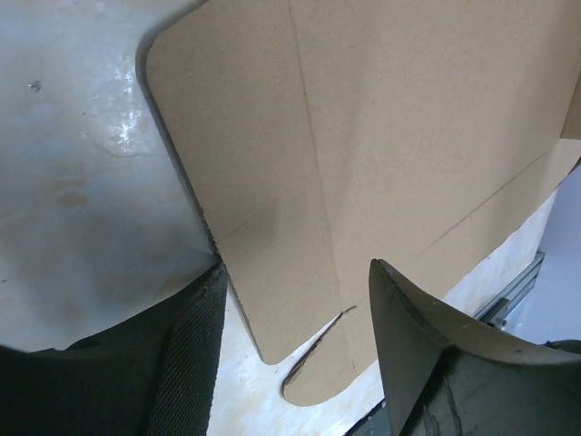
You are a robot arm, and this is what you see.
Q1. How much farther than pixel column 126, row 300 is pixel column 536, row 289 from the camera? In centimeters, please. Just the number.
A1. 60.6

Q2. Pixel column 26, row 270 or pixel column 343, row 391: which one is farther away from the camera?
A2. pixel column 343, row 391

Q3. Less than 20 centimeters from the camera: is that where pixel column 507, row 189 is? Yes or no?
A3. no

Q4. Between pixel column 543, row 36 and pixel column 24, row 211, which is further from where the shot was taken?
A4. pixel column 543, row 36

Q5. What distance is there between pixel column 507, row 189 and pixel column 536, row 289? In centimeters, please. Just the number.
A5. 50.5

